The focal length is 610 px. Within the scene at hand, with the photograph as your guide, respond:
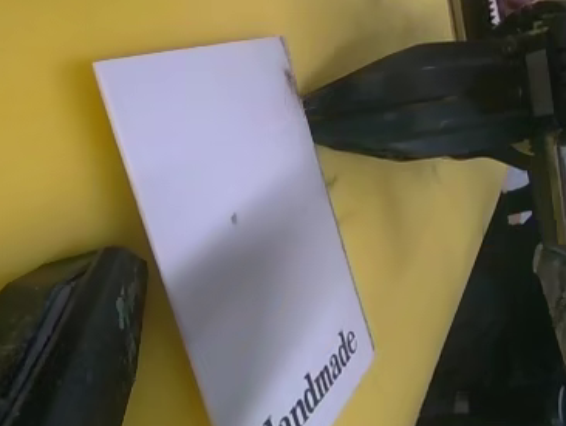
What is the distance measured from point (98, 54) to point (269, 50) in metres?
0.048

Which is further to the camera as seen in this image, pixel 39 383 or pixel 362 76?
pixel 362 76

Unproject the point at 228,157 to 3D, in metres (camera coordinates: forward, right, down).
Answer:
(0.111, -0.010, -0.010)

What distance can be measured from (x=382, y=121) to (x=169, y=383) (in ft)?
0.289

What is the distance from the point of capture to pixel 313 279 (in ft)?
0.434

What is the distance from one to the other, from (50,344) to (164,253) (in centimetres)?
2.9

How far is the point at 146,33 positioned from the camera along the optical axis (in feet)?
0.342

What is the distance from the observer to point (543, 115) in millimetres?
167

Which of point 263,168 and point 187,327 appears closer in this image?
point 187,327

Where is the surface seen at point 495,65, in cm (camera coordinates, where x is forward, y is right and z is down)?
(16.5, 5.7, -4.0)

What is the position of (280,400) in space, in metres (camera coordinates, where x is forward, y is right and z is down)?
(0.114, -0.001, 0.035)

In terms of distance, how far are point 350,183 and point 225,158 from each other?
0.070 metres

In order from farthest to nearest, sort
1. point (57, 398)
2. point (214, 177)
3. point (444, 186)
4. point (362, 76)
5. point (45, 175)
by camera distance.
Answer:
point (444, 186) → point (362, 76) → point (214, 177) → point (45, 175) → point (57, 398)

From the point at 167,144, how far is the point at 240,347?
3.7cm

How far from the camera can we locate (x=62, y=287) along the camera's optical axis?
7.4 centimetres

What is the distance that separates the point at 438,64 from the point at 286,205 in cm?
6.2

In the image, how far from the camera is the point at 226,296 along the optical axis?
0.342 ft

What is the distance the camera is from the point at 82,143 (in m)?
0.089

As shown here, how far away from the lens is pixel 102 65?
3.49 inches

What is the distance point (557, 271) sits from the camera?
0.313ft

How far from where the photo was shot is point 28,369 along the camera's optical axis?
0.207 ft

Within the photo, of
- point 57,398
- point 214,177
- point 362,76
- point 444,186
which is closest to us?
point 57,398

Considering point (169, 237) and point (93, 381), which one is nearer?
point (93, 381)
